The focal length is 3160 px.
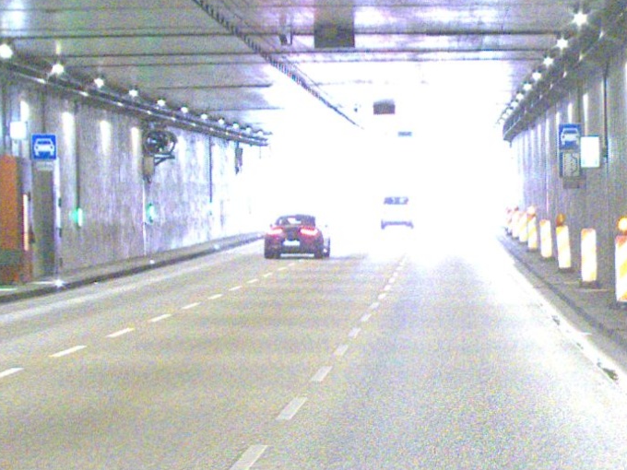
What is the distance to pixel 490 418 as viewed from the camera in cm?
2514

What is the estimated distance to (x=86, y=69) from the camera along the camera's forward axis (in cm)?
7353

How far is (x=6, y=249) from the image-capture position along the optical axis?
208 ft

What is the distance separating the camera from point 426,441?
879 inches

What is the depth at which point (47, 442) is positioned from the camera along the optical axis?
71.9 ft

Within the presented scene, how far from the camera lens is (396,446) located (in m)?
22.1

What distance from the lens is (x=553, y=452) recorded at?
21.5 m

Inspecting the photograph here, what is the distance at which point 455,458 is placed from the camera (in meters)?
21.1

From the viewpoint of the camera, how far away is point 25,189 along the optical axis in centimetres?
6629
